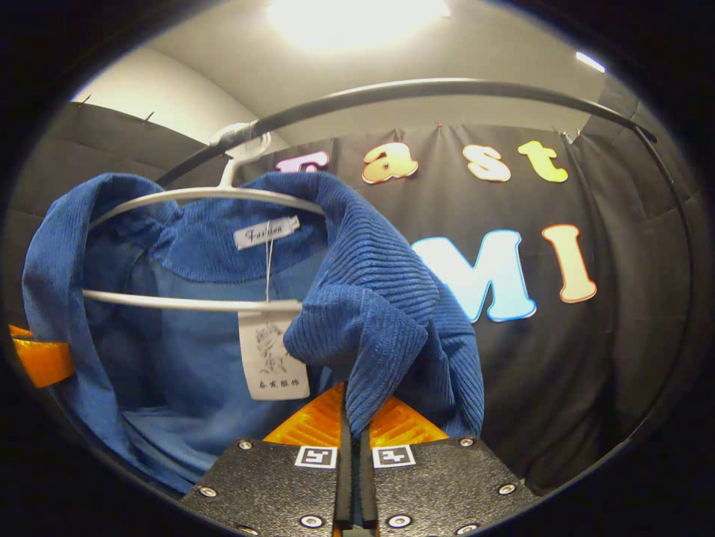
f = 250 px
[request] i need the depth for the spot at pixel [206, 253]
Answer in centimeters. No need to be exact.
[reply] 17 cm
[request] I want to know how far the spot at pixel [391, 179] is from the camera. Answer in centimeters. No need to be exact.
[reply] 84 cm
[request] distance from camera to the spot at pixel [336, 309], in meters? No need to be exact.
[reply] 0.10 m
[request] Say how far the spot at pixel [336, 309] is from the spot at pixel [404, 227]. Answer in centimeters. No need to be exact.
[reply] 70 cm
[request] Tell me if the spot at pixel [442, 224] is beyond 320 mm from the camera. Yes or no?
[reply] Yes
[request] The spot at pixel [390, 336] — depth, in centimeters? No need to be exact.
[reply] 9 cm
